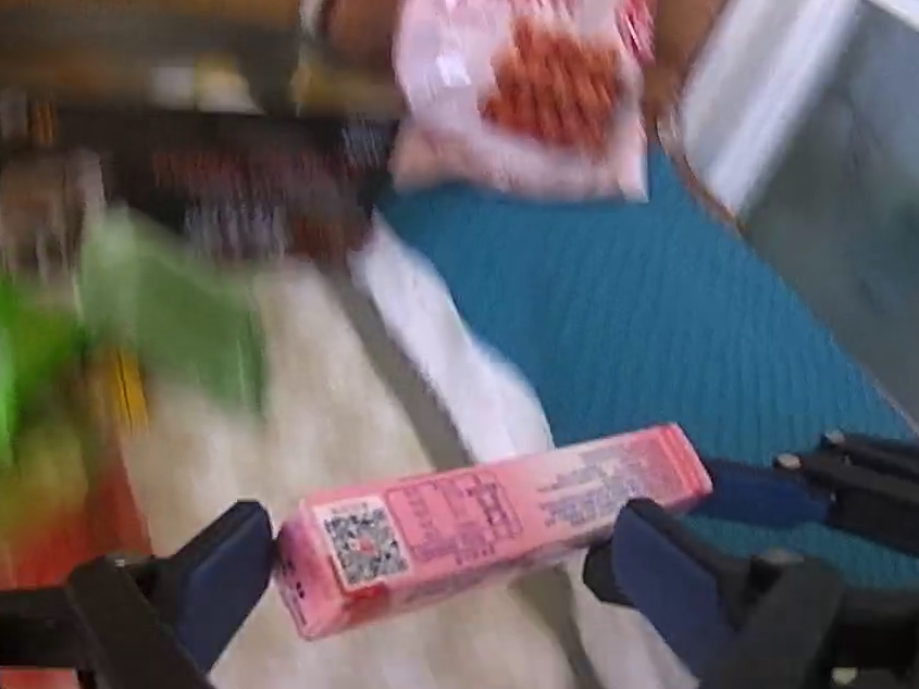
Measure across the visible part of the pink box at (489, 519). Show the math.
Actual size ≈ 2.3 cm
Opposite edges: (473, 466), (507, 576)
Apparent size = sqrt((507 - 473)^2 + (576 - 466)^2) = 115 px
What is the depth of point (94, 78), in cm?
37.6
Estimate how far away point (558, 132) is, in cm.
49.5
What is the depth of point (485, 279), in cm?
41.2
